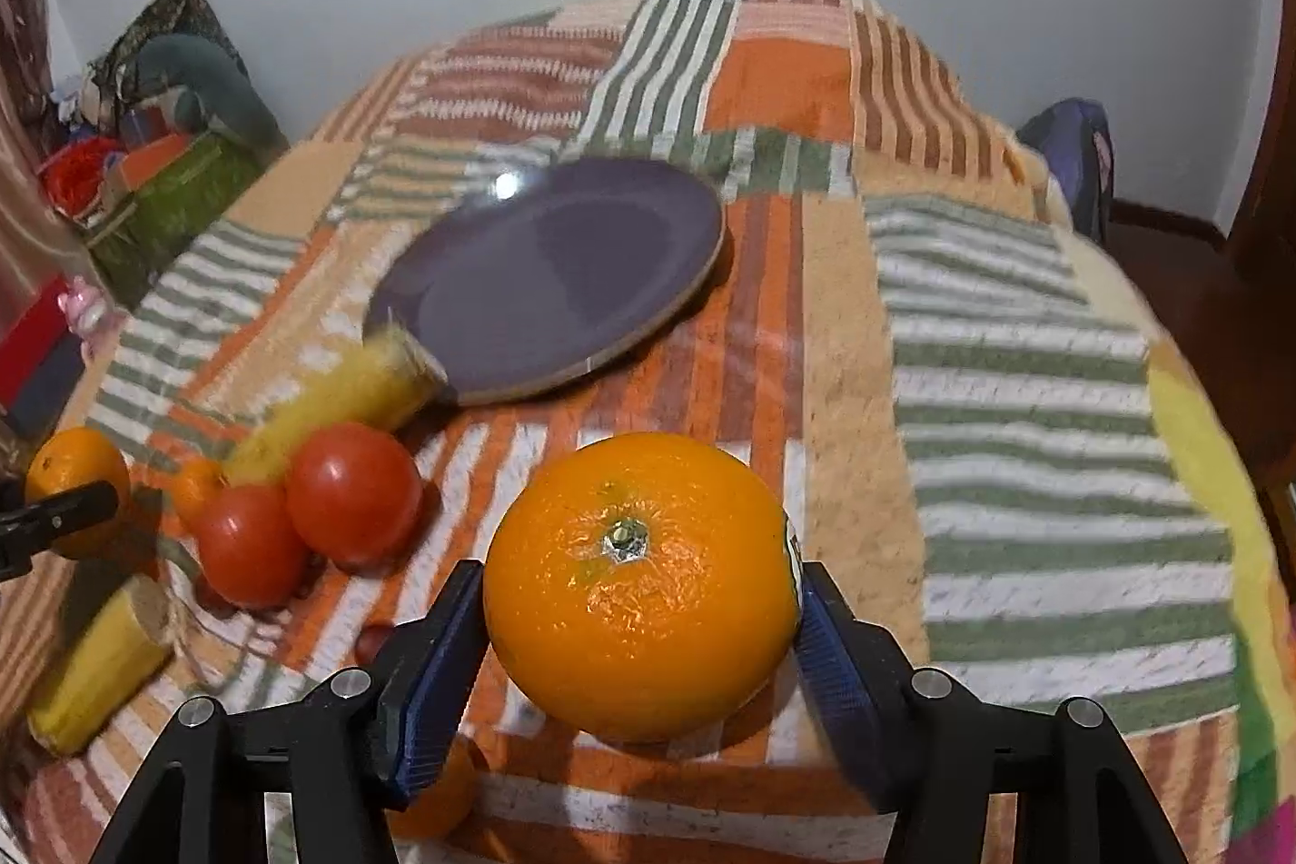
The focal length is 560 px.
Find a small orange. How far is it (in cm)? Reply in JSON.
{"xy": [644, 561], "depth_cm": 9.3}
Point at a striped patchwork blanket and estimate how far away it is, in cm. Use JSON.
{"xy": [967, 413], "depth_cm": 18.0}
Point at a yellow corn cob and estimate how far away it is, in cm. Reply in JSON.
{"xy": [387, 377], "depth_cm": 19.2}
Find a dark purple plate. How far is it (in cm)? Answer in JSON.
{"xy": [543, 278], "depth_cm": 27.9}
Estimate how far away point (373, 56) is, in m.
1.072
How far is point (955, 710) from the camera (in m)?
0.063
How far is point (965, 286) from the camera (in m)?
0.220
